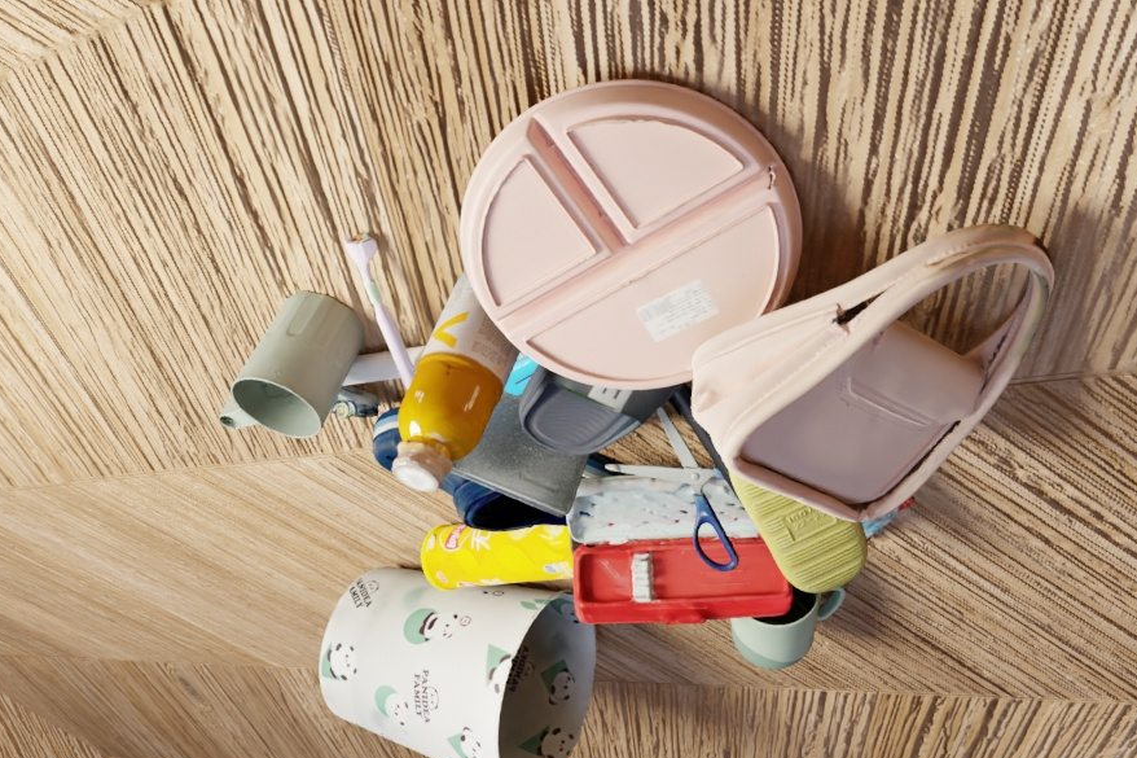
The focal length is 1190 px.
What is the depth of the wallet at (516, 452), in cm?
104.1
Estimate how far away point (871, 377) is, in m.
0.74
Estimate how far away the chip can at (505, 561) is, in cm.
123.3
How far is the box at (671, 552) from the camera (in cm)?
107.8
